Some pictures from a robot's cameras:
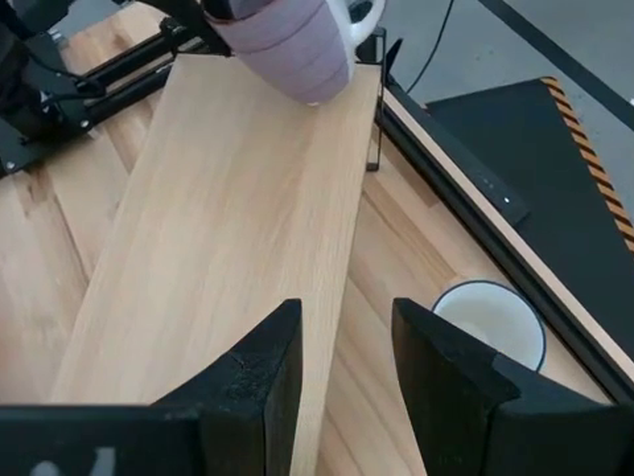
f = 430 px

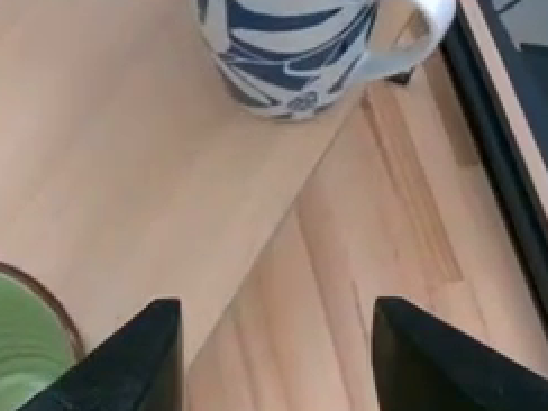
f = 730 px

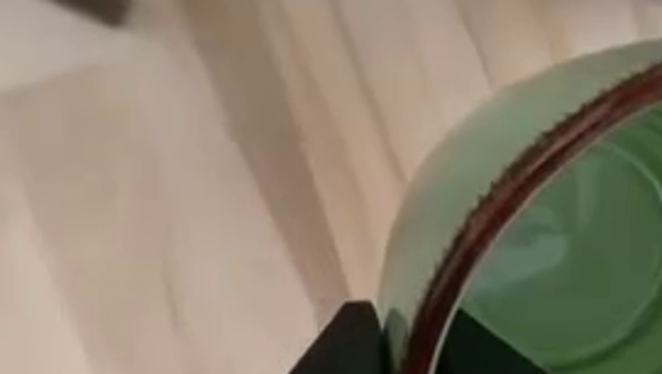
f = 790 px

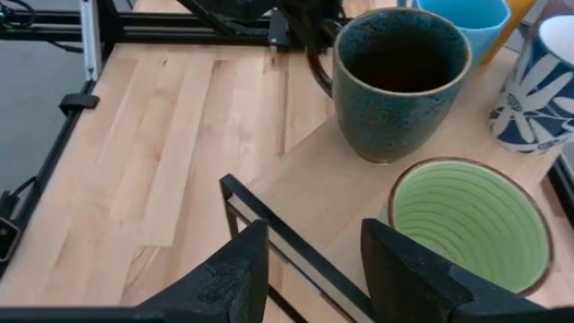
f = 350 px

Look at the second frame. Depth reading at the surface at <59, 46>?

14.4 inches from the camera.

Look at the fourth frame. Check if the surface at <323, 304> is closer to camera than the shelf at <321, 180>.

No

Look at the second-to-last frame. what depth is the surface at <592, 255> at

6.5 inches from the camera.

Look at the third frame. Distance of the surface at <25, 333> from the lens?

Maybe 10.7 inches.

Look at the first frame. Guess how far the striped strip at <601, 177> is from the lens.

The depth is 55.8 inches.

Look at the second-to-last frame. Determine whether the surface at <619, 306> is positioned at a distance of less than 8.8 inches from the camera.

Yes

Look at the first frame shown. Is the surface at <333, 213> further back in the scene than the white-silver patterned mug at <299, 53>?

Yes

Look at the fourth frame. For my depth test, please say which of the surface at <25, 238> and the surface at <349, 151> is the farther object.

The surface at <25, 238> is deeper.

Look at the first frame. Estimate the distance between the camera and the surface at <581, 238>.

Around 53.0 inches.

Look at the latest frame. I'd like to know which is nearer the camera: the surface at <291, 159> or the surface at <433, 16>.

Closer: the surface at <433, 16>

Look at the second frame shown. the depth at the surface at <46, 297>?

Estimated at 8.1 inches.

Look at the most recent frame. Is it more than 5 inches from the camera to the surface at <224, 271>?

No

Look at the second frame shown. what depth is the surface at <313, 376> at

The depth is 18.0 inches.

